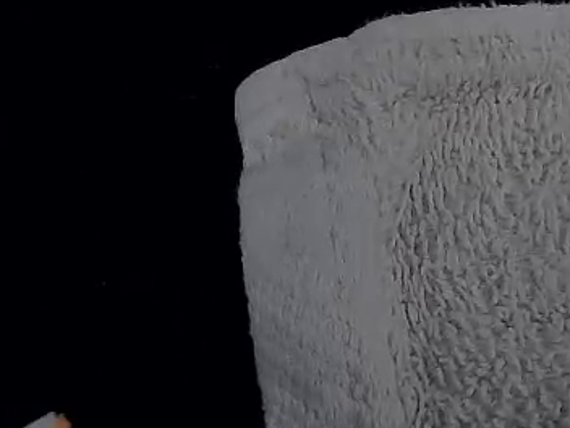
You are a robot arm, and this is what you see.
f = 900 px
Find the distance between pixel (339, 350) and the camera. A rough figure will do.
Around 12 centimetres
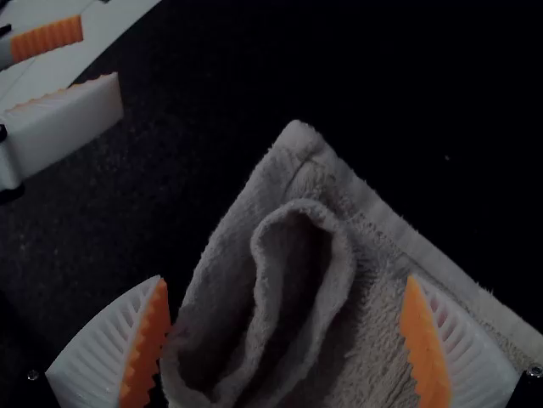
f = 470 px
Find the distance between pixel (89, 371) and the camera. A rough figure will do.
Around 8 centimetres
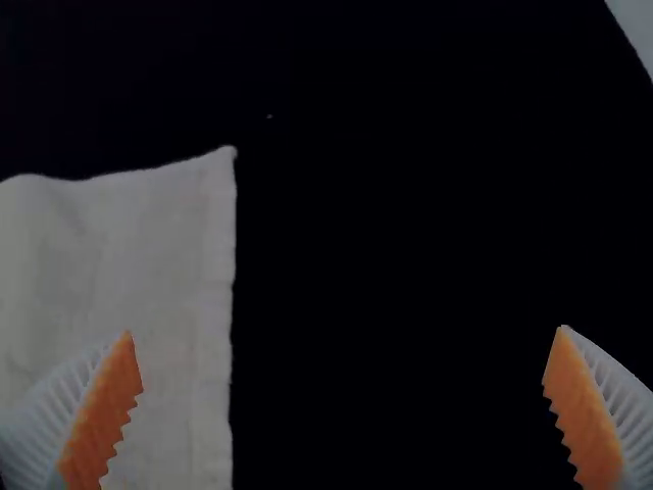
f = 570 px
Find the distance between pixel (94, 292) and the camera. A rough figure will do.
Around 27 centimetres
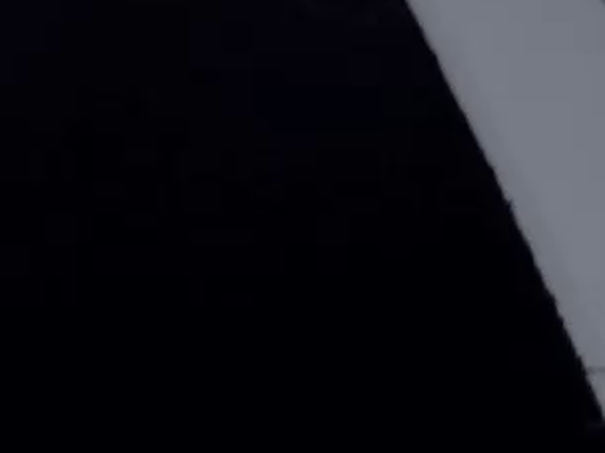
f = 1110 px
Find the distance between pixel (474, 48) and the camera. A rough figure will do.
Around 68 centimetres
